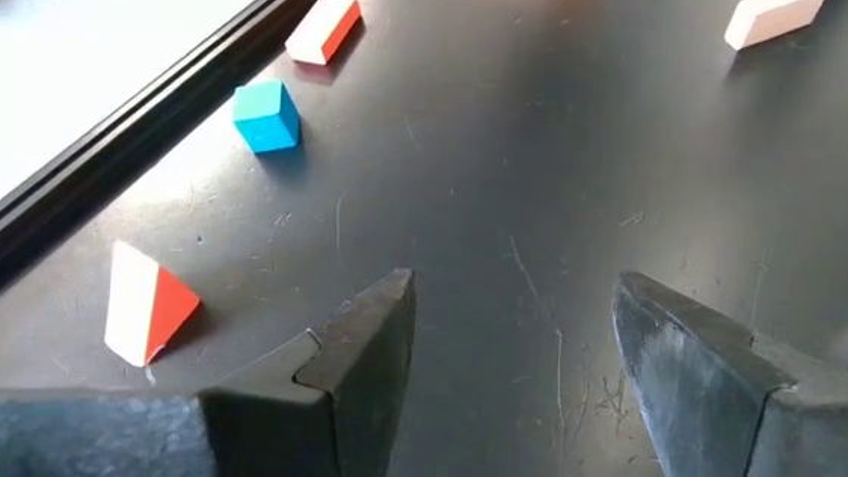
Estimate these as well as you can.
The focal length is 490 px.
Project the fingertip-to-orange-red block at (319,33) vector onto the approach axis: how long is it?

27.1 centimetres in the pointing direction.

Tell me the horizontal and vertical moves to align the end effector with the orange-red block at (319,33).

Jog 12.2 centimetres left and 5.5 centimetres up.

